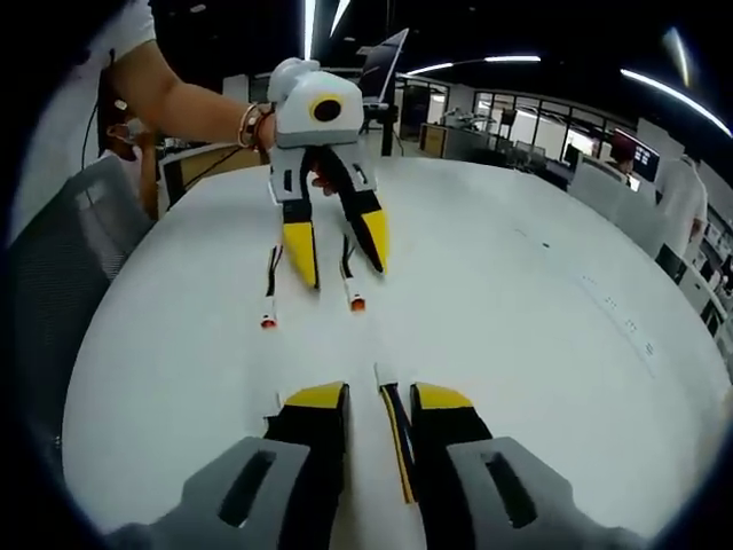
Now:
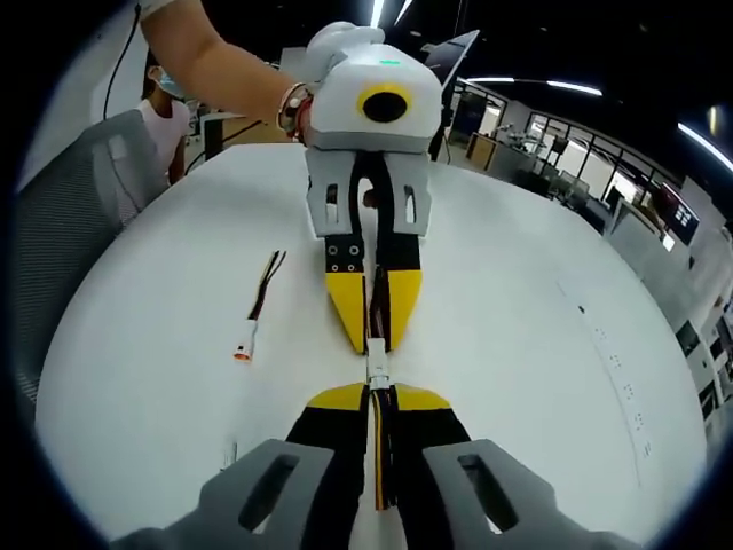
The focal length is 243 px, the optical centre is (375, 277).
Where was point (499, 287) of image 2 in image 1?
[466, 239]
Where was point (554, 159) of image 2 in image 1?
[506, 132]
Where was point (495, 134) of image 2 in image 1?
[444, 120]
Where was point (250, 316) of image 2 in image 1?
[267, 294]
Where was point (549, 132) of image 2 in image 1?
[496, 107]
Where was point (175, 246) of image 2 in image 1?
[181, 265]
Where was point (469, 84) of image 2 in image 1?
[409, 77]
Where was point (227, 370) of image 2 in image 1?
[257, 339]
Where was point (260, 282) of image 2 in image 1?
[268, 270]
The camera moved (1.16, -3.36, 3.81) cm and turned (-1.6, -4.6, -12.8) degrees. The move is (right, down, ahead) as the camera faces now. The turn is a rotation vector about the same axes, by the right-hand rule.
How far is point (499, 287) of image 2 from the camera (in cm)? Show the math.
Same point in image 1: (466, 239)
Lens distortion: too large to triangulate
Depth by eye ≈ 21.9 cm
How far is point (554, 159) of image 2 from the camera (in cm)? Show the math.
Same point in image 1: (506, 132)
Lens distortion: too large to triangulate
Depth by eye ≈ 366.5 cm
